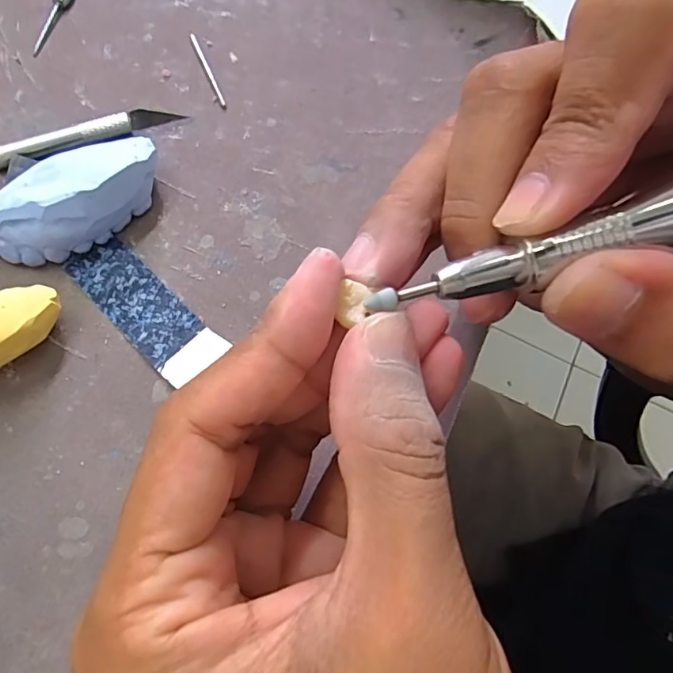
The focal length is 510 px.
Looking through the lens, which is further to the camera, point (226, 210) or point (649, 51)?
point (226, 210)

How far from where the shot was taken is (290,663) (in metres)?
0.086

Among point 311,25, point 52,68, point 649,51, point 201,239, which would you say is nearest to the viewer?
point 649,51

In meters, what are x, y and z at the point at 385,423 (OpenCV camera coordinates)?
(0.008, 0.015, 0.094)

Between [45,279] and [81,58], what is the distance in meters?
0.109

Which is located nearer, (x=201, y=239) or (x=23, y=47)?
(x=201, y=239)

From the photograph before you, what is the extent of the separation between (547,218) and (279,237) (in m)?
0.106

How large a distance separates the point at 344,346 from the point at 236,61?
6.84 inches

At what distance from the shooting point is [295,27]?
0.753 feet

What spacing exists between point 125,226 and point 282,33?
0.392 feet

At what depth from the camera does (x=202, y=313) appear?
170 millimetres

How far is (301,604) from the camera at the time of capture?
0.095m

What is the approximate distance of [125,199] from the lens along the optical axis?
16.8cm

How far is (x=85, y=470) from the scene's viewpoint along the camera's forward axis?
147mm

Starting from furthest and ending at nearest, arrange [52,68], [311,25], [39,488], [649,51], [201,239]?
1. [311,25]
2. [52,68]
3. [201,239]
4. [39,488]
5. [649,51]

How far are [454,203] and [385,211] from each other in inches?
0.57

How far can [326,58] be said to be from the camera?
0.223 metres

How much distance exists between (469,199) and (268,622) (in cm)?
9.0

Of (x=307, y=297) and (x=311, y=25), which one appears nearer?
(x=307, y=297)

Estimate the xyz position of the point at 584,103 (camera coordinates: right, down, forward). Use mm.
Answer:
(44, -43, 99)

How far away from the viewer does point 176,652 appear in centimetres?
8.4

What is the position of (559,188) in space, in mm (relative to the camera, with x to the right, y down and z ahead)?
(40, -27, 100)

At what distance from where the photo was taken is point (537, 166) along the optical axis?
0.103 metres
